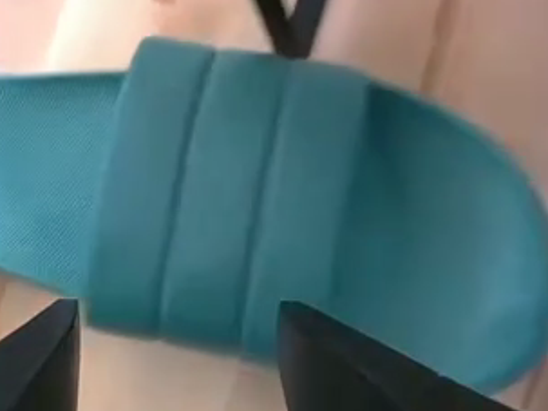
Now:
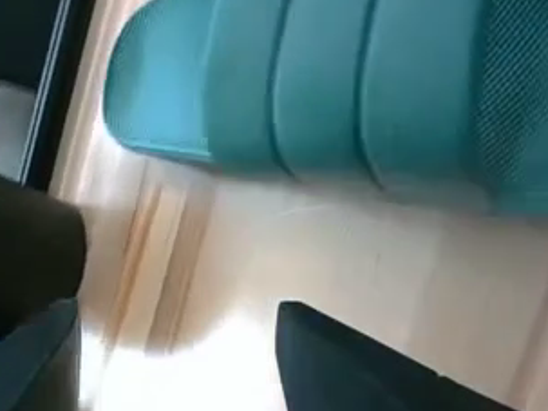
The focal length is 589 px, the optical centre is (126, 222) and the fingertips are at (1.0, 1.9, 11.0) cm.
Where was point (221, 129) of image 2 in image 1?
[104, 280]
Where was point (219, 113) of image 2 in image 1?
[107, 266]
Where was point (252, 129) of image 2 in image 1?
[137, 286]
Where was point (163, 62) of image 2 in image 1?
out of view
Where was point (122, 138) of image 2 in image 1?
out of view
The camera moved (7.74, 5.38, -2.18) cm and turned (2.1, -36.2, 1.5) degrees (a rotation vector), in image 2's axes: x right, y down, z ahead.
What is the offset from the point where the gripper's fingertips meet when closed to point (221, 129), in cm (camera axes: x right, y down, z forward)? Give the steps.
In image 1: (104, 280)
Lens distortion: small
With the camera's turn undone = (104, 280) rotated by (-2.1, 36.2, -1.5) degrees = (528, 312)
Disparity in x = 528 - 221 = 307 px
Pixels from centre = 528 - 126 = 402 px
Depth = (focal length * move right - pixels from centre * move ahead) / disparity = (589 * 7.74 - 402 * (-2.18)) / 307 = (4558.86 - (-876.36)) / 307 = 5435.22 / 307 = 17.7 cm
Right of the camera = (x - centre x) * depth / focal length = (221 - 126) * 17.7 / 589 = 2.9 cm
Down from the camera = (y - centre y) * depth / focal length = (129 - 222) * 17.7 / 589 = -2.8 cm
From the fingertips = (right, down, depth) - fingertips = (2.9, -2.8, 17.7) - (1.0, 1.9, 11.0) = (1.9, -4.7, 6.7) cm
Would closing now pinch that exact spot? no
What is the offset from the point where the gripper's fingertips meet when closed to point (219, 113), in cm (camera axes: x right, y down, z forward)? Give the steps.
In image 1: (107, 266)
Lens distortion: small
With the camera's turn undone = (107, 266) rotated by (-2.1, 36.2, -1.5) degrees = (531, 295)
Disparity in x = 531 - 219 = 312 px
Pixels from centre = 531 - 126 = 405 px
Depth = (focal length * move right - pixels from centre * move ahead) / disparity = (589 * 7.74 - 405 * (-2.18)) / 312 = (4558.86 - (-882.9)) / 312 = 5441.76 / 312 = 17.4 cm
Right of the camera = (x - centre x) * depth / focal length = (219 - 126) * 17.4 / 589 = 2.7 cm
Down from the camera = (y - centre y) * depth / focal length = (113 - 222) * 17.4 / 589 = -3.2 cm
From the fingertips = (right, down, depth) - fingertips = (2.7, -3.2, 17.4) - (1.0, 1.9, 11.0) = (1.7, -5.1, 6.4) cm
Would closing now pinch that exact spot? no
